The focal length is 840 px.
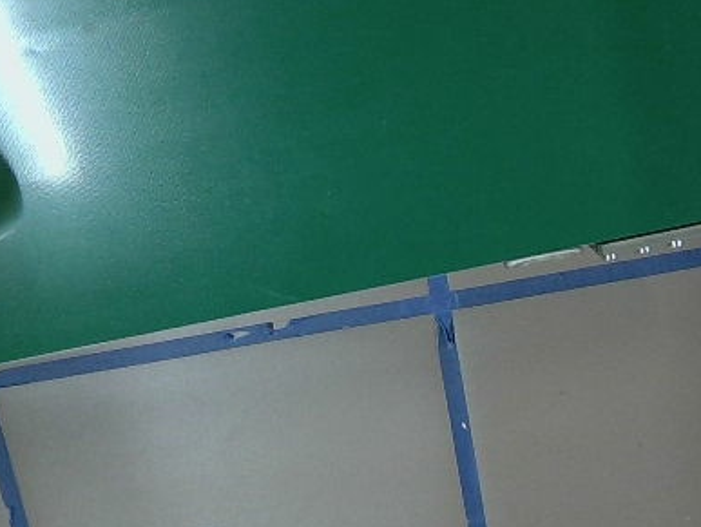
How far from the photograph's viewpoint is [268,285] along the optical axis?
36.0cm

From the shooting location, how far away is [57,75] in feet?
1.16

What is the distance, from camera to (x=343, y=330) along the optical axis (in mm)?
436

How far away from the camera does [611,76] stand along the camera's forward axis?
0.33 m

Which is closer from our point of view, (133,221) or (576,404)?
(133,221)

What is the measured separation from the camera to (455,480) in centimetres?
44.9

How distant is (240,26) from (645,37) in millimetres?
163

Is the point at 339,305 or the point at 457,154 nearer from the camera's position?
the point at 457,154

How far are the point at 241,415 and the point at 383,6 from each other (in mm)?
227

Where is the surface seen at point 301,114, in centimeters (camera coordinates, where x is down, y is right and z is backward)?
(-6.1, -2.0, -34.6)

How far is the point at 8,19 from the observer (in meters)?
0.35

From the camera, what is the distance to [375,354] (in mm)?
438

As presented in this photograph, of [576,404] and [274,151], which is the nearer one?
[274,151]

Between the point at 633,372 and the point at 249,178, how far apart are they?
223mm

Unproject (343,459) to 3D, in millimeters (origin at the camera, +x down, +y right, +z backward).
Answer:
(104, -4, -451)

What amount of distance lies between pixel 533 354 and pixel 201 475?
0.614 feet

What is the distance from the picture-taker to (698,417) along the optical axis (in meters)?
0.43

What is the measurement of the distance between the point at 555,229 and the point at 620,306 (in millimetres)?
101

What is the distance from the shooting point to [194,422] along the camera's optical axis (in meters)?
0.45

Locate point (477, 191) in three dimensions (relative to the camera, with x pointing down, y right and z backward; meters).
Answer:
(-0.030, 0.052, -0.345)

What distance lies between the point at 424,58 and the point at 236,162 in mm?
88
